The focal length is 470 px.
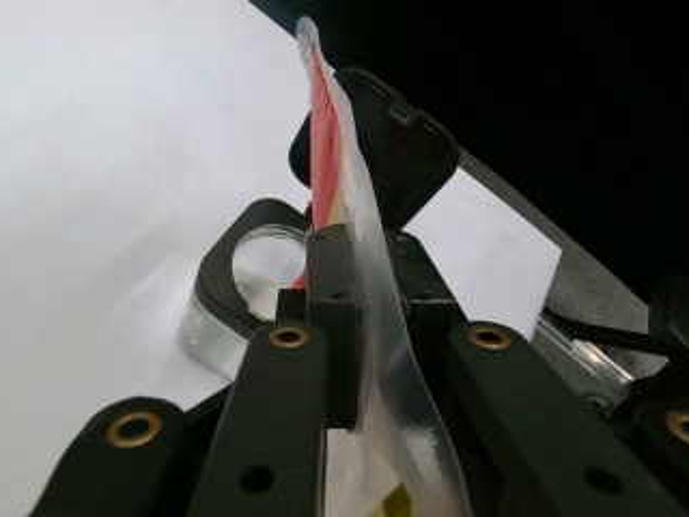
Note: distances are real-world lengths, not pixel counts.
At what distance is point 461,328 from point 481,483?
24 millimetres

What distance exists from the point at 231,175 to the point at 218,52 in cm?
13.5

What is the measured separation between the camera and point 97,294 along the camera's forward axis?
267 millimetres

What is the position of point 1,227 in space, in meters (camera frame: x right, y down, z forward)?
(-0.203, -0.018, 0.260)

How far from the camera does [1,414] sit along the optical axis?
22.0 cm

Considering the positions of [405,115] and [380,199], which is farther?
[380,199]

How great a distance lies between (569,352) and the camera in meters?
1.374

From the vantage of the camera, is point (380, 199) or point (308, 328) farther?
point (380, 199)

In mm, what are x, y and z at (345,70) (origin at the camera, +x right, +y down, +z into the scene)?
(0, -85, 211)

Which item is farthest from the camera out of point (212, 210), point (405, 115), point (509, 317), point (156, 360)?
point (509, 317)

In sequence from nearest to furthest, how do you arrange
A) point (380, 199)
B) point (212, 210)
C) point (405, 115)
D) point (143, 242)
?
point (405, 115), point (380, 199), point (143, 242), point (212, 210)

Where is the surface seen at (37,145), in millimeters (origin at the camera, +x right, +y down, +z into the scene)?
(-203, -75, 294)

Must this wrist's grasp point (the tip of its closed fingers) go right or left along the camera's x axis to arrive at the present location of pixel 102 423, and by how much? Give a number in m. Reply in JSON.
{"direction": "left", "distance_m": 0.034}

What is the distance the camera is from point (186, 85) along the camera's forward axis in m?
0.372

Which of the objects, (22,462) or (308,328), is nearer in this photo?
(308,328)

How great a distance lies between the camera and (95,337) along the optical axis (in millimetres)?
256

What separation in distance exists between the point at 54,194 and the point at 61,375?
0.117 metres

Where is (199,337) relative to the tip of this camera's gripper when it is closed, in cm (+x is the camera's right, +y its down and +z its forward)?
(-8.3, 4.2, 14.3)

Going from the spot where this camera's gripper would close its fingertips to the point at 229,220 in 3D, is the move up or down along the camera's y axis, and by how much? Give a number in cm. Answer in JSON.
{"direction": "up", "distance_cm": 2.9}

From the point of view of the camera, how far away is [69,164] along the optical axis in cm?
29.7

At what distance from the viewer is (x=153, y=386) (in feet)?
0.843

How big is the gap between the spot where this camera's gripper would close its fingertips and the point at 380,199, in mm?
128

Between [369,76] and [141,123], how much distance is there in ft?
0.681

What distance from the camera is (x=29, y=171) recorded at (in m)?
0.283

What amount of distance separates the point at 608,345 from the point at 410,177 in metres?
1.345

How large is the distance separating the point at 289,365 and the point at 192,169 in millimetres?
297

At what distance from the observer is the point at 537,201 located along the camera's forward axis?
50.81 inches
